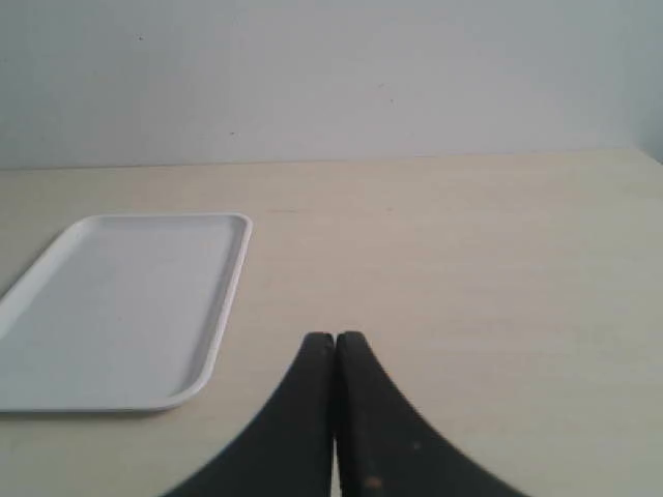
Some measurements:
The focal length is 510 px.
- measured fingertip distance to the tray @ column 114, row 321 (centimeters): 34.8
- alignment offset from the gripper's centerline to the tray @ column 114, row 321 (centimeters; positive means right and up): [-17.3, -14.3]
